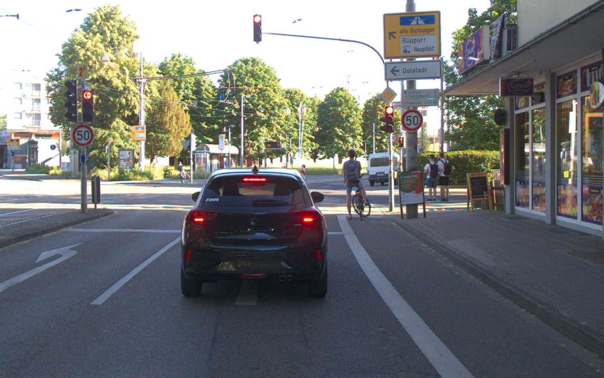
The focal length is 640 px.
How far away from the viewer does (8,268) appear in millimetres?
9084

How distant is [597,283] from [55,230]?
1059cm

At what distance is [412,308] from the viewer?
7.06 meters

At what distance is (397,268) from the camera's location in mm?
9475

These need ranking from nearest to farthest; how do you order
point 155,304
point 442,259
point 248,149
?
point 155,304
point 442,259
point 248,149

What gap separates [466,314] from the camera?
22.0 ft

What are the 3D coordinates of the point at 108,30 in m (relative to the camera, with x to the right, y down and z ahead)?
(-17.59, -13.73, 57.02)

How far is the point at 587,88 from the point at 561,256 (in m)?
4.37

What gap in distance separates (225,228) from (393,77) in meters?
11.6

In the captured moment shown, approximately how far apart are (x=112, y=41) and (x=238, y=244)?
2213 inches

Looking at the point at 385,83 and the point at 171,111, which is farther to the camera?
the point at 171,111

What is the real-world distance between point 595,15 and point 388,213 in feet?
38.3

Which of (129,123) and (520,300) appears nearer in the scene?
(520,300)

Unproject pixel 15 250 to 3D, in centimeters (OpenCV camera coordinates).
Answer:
(-490, 100, 1079)

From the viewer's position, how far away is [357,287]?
8.13 metres

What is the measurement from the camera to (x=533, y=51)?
11406 mm

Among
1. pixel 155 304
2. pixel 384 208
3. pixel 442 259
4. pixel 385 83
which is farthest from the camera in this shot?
pixel 384 208

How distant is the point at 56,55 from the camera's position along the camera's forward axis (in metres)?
55.7

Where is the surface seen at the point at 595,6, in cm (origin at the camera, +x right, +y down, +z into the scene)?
(370, -219, 812)

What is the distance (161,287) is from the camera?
7.82 metres

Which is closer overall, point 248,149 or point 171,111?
point 171,111

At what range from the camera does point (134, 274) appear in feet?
28.5

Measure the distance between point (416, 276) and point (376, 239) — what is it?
4.04m
